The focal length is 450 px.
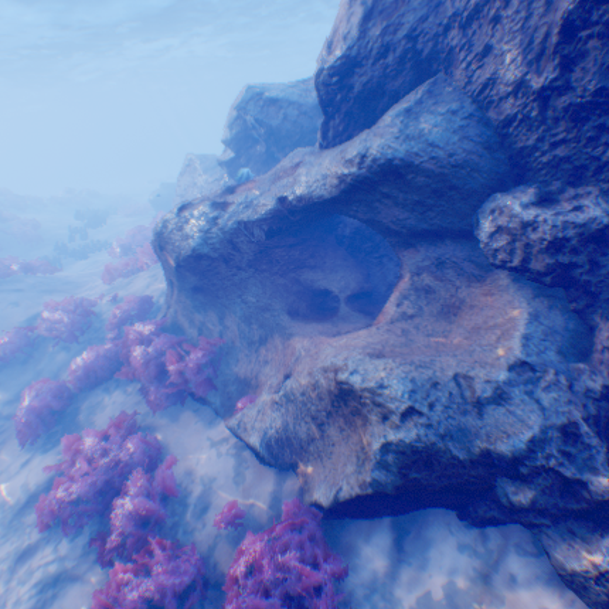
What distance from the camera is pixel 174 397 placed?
8.87 m

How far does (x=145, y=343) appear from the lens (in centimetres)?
923

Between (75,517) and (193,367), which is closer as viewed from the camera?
(75,517)

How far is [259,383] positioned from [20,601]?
4.43 meters

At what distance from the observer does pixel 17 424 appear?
8990 millimetres

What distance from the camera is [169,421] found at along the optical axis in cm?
855

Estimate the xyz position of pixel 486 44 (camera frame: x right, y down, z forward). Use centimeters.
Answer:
(230, -332, 558)

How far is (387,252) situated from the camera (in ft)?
28.8

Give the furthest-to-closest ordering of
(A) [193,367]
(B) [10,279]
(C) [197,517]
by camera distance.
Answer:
(B) [10,279], (A) [193,367], (C) [197,517]

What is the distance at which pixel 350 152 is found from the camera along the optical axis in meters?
6.61

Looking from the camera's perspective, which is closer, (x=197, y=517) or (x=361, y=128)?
(x=197, y=517)

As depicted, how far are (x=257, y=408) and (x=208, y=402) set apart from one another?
1.43 meters

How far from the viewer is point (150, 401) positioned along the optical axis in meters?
8.95

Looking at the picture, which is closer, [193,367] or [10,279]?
[193,367]

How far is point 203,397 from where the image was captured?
8.54 metres

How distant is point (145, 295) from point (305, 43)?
4685 centimetres

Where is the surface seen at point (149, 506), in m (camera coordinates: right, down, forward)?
(-2.25, 2.86, 6.74)

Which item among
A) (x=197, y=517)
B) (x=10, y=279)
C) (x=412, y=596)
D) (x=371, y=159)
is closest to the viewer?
(x=412, y=596)

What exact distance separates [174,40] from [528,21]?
4031 centimetres

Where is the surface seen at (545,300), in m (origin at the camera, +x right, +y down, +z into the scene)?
(2.91, -0.08, 5.68)

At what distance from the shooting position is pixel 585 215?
502cm

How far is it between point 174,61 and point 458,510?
5288 centimetres

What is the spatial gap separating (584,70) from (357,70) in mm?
3325
